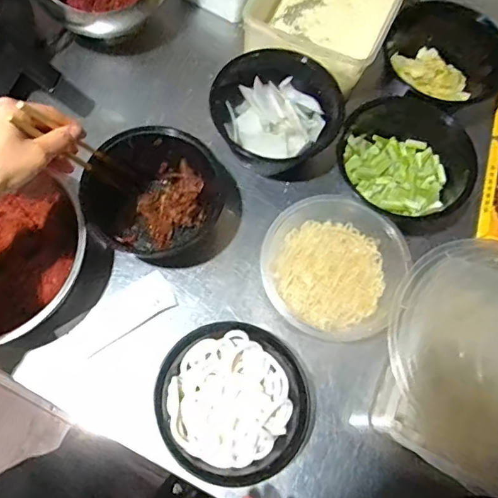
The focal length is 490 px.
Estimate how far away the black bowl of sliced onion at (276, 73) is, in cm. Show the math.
Edges: (209, 110), (344, 110)
Actual size: about 18.3 cm
Apparent size = 344 - 209 = 135 px
Distance = focal length * actual size / apparent size = 490 * 18.3 / 135 = 66.4 cm
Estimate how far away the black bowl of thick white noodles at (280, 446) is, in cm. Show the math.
Edges: (233, 320), (233, 488)
Actual size: about 19.2 cm
Apparent size = 488 - 320 = 168 px
Distance = focal length * actual size / apparent size = 490 * 19.2 / 168 = 56.0 cm
